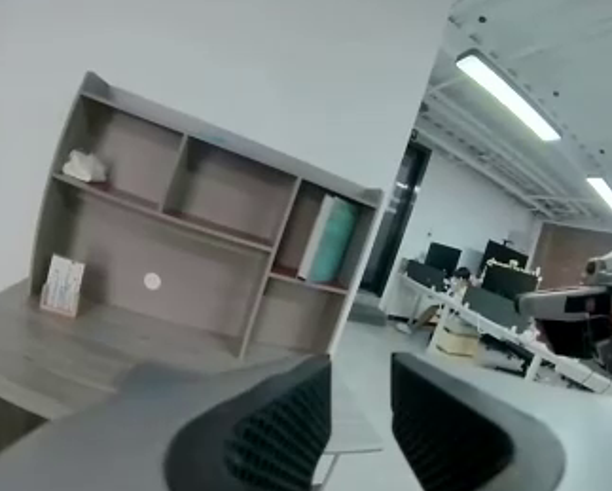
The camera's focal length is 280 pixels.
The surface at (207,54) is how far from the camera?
75.0 centimeters
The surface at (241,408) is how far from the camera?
7.0 centimeters
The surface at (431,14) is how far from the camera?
86.4 centimeters
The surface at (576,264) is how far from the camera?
343.8 centimeters
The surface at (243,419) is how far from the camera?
6.6 centimeters
